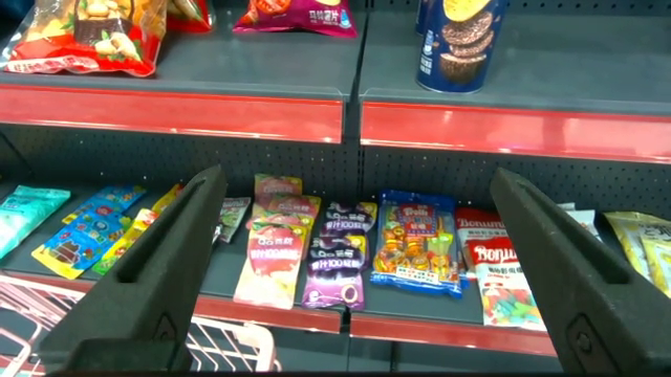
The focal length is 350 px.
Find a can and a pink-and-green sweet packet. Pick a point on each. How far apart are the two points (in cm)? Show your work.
Can: pixel (462, 31), depth ≈ 29.1 cm
Pink-and-green sweet packet: pixel (322, 16), depth ≈ 43.9 cm
Gap across the image ≈ 15.5 cm
Depth gap = 43.9 - 29.1 = 14.8 cm
Straight-line distance = sqrt(gap across the image^2 + depth gap^2) = sqrt(15.5^2 + 14.8^2) = 21.4 cm
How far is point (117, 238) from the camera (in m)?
0.725
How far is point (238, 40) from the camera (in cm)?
44.5
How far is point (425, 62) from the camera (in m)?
0.326
